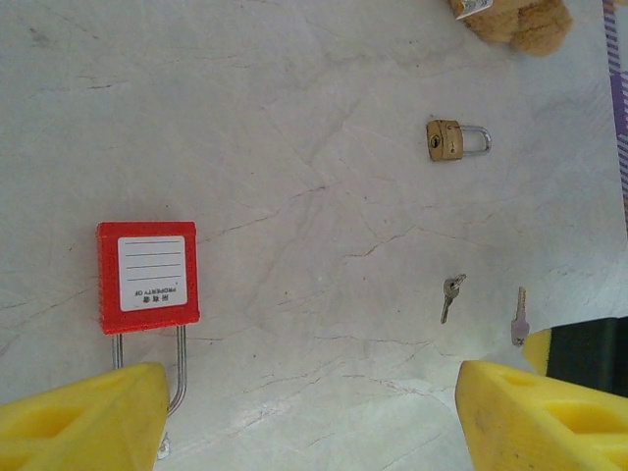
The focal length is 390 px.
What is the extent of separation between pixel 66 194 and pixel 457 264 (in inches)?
10.41

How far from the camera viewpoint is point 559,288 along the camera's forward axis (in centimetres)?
39.4

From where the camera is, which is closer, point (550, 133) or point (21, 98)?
point (21, 98)

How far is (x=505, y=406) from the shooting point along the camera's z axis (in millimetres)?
72

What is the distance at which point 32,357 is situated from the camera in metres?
0.153

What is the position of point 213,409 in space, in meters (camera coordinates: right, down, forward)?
(-0.048, 0.087, 0.192)

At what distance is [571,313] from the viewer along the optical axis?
1.328ft

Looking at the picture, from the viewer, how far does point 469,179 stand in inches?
12.47

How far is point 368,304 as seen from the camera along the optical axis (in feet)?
0.823

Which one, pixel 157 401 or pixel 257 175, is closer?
pixel 157 401

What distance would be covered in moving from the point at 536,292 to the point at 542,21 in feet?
0.795

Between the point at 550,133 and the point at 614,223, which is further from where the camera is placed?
the point at 614,223

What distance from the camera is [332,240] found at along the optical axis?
237 mm

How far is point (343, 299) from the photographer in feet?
0.787

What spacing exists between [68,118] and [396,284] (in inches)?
8.27

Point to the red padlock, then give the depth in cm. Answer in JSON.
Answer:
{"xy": [147, 278], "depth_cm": 15.9}

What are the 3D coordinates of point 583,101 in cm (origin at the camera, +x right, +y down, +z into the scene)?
(32.2, -15.9, 44.7)

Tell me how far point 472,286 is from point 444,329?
0.158 feet
